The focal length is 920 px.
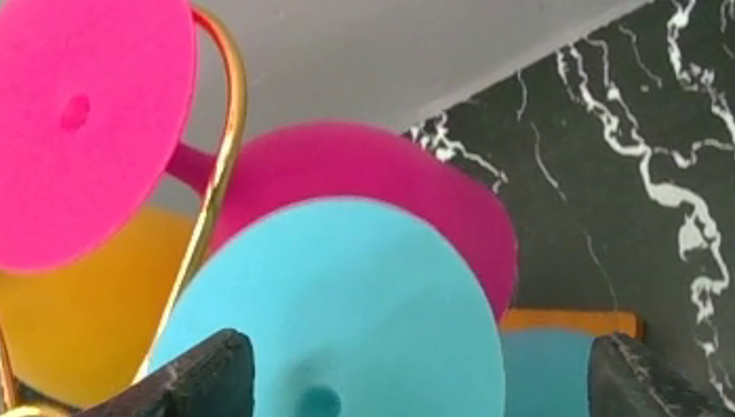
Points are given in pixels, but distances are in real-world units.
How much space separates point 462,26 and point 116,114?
344 millimetres

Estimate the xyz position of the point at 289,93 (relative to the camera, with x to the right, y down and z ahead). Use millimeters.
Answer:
(-43, -65, 534)

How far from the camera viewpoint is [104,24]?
21.0cm

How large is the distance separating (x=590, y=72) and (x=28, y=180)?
1.282ft

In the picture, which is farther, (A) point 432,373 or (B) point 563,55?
(B) point 563,55

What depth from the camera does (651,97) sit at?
0.507 m

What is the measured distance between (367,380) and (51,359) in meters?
0.172

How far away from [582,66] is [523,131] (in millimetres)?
52

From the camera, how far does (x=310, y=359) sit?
0.160 meters

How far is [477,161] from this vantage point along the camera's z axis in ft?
1.810

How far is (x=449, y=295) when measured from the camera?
0.151 meters

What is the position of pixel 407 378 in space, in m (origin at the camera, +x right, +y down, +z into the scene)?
(0.007, 0.028, 0.150)

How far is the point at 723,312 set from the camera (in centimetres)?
45.5

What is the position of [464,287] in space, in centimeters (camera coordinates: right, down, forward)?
(1.6, 1.3, 15.1)

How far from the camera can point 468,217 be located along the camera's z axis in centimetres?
27.0

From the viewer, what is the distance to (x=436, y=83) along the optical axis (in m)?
0.556

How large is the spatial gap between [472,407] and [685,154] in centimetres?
38.4

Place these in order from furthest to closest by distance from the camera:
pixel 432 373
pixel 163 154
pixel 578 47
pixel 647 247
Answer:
pixel 578 47, pixel 647 247, pixel 163 154, pixel 432 373

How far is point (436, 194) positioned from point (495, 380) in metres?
0.124

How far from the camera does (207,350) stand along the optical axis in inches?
5.30

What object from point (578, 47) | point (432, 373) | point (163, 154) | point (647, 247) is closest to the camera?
point (432, 373)

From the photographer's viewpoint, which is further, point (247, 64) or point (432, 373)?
point (247, 64)

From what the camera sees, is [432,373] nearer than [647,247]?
Yes
